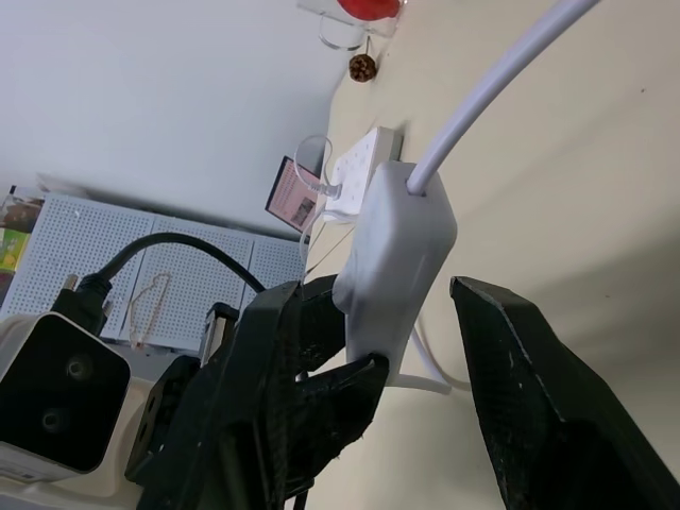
Prompt: between the surface at <500, 62> and the surface at <352, 189> which is further from camera
A. the surface at <352, 189> B. the surface at <500, 62>
Response: A

Prompt: what is distance between the surface at <352, 189> and the surface at <544, 366>
A. 6.9 inches B. 14.8 inches
Response: B

Prompt: is the surface at <544, 366> nearer to camera compared to the surface at <601, 338>
A. Yes B. No
Response: A

Prompt: Tell which is farther away: the surface at <330, 211> or the surface at <507, 451>.
A. the surface at <330, 211> B. the surface at <507, 451>
Response: A

